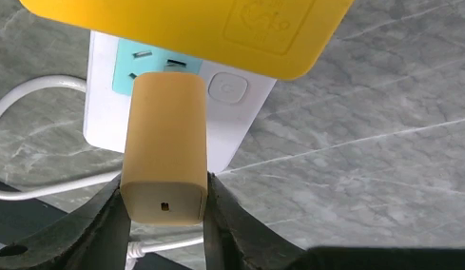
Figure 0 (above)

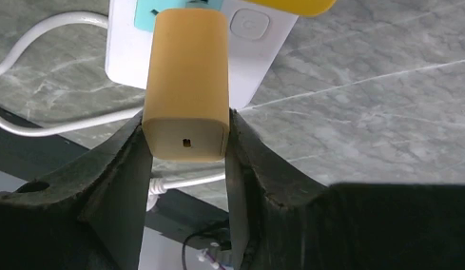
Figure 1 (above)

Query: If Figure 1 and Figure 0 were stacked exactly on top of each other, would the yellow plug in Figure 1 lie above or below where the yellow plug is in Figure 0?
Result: above
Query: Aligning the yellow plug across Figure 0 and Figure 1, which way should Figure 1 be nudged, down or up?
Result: down
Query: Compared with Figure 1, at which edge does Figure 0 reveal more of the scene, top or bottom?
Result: top
